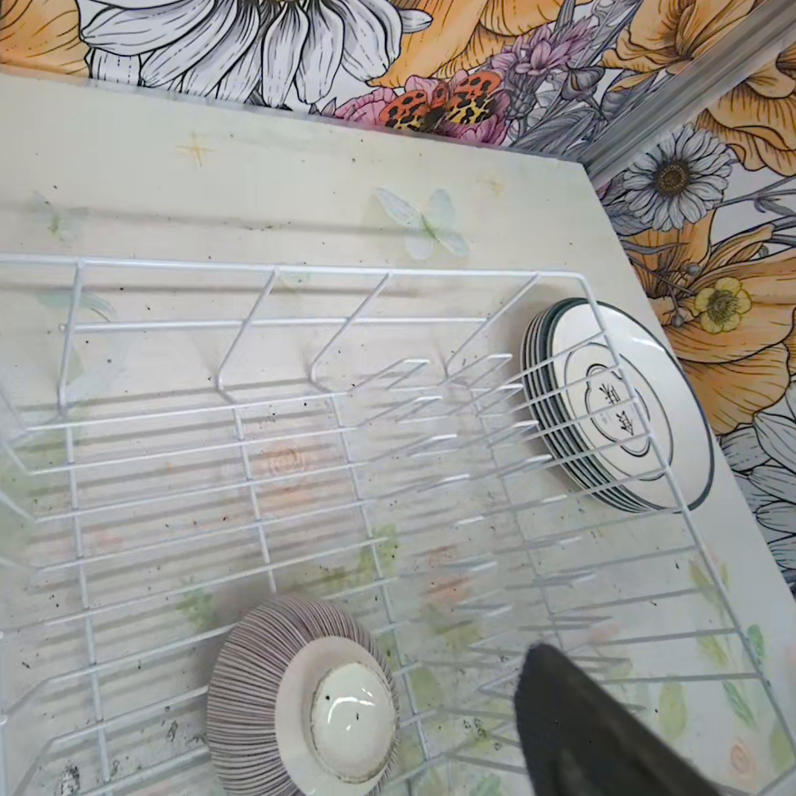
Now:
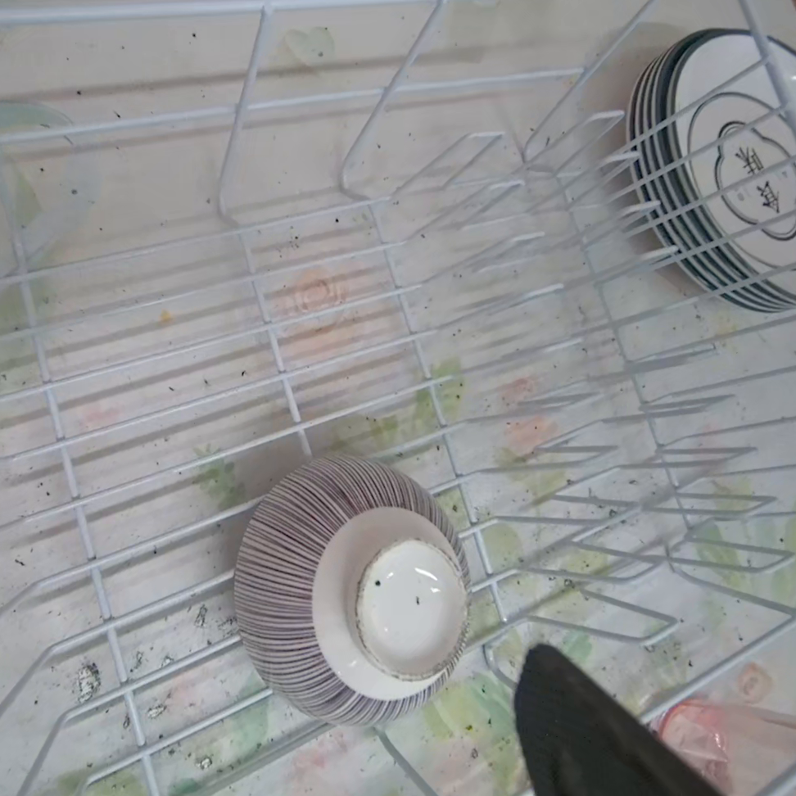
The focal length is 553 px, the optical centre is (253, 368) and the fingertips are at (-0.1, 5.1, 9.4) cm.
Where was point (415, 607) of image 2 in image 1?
[356, 721]
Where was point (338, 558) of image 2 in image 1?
[298, 674]
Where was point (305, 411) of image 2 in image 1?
[273, 555]
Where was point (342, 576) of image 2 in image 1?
[301, 688]
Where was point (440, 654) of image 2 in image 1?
[375, 763]
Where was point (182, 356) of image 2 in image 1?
[179, 499]
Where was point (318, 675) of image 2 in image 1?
[273, 779]
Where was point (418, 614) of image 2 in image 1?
[359, 727]
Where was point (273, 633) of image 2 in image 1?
[238, 739]
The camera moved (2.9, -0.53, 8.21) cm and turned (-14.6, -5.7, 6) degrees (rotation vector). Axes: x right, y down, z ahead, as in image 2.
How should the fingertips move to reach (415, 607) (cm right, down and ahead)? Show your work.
Same point in image 1: (356, 721)
Lens distortion: small, but non-square pixels can throw off triangulation
Depth ≈ 21.4 cm
Right of the camera ≈ 6.3 cm
Down from the camera ≈ 8.7 cm
Offset = (right, down, depth) - fingertips = (6.3, 8.7, 21.4) - (-0.1, 5.1, 9.4) = (6.4, 3.6, 12.0) cm
Between the fingers? no
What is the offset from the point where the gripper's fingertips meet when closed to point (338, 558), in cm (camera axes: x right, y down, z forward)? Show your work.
Same point in image 1: (298, 674)
Lens distortion: small, but non-square pixels can throw off triangulation
Depth ≈ 22.0 cm
Right of the camera ≈ 3.4 cm
Down from the camera ≈ 7.1 cm
Offset = (right, down, depth) - fingertips = (3.4, 7.1, 22.0) - (-0.1, 5.1, 9.4) = (3.5, 2.0, 12.6) cm
Between the fingers? no
